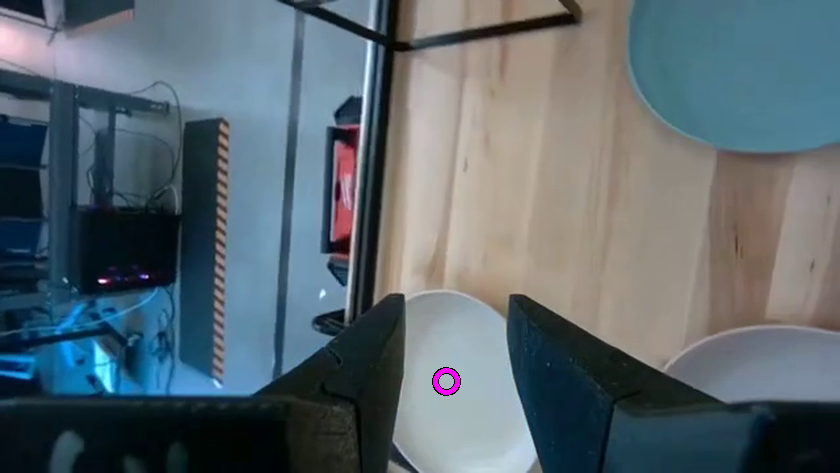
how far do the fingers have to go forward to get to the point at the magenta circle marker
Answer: 10.9 inches.
